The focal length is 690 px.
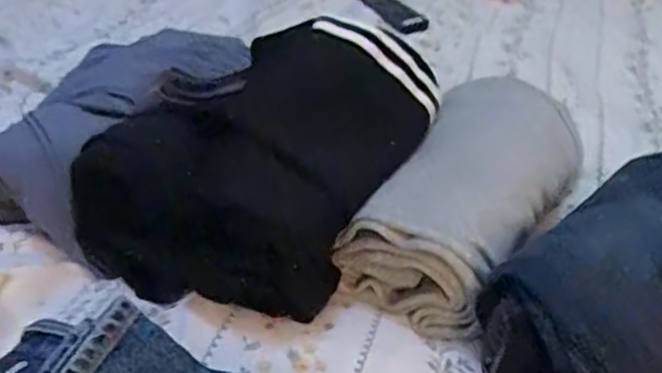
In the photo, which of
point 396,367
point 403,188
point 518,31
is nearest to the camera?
point 396,367

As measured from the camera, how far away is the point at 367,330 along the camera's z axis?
18.69 inches

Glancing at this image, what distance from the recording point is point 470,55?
0.860 meters

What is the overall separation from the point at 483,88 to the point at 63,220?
1.227 ft

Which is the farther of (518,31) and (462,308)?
(518,31)

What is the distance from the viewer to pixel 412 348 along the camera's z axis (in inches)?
18.19

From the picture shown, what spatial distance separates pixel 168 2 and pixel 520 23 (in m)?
0.538

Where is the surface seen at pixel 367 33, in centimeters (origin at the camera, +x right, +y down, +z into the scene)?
(3.0, -12.5, 56.4)

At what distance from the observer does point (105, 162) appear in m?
0.508

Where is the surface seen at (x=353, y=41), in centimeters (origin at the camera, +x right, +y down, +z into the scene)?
(1.8, -11.7, 55.6)

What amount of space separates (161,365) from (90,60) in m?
0.432

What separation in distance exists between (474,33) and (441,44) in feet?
0.164

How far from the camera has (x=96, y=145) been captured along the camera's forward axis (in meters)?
0.507

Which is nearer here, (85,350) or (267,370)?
(85,350)

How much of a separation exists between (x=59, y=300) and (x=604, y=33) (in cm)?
76.8

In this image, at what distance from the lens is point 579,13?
1.009 m

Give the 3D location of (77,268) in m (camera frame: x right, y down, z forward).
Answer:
(-0.191, 0.062, 0.521)

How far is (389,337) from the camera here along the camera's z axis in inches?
18.55

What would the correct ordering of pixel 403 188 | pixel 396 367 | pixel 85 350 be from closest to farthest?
pixel 85 350, pixel 396 367, pixel 403 188

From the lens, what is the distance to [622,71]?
32.97 inches

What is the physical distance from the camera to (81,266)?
52.3 centimetres

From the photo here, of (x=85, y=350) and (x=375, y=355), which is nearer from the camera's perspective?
(x=85, y=350)

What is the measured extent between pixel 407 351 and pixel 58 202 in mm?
284
